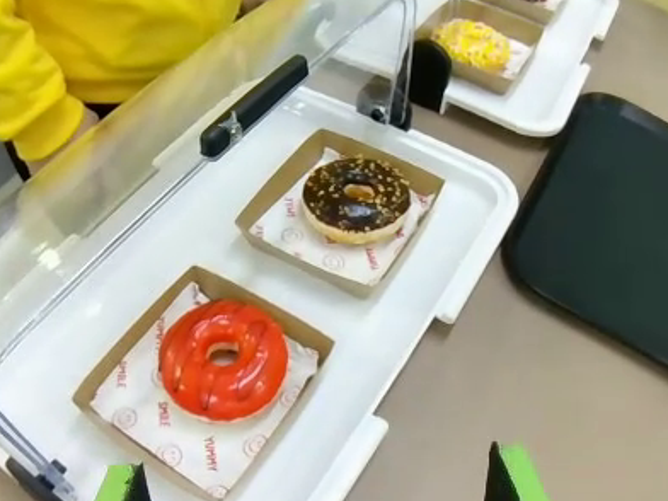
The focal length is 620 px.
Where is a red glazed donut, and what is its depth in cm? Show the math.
Position in the image: (220, 392)
Edges: (159, 361), (287, 361)
Span in pixels = 287 − 159 = 128 px
True span ≈ 8.9 cm
Depth = focal length × true span ÷ span in pixels = 620 × 8.9 ÷ 128 = 43.1 cm
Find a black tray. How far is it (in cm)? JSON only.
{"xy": [636, 232], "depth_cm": 53.5}
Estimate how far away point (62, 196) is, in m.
0.306
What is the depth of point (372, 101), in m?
0.560
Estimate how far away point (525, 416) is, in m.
0.431
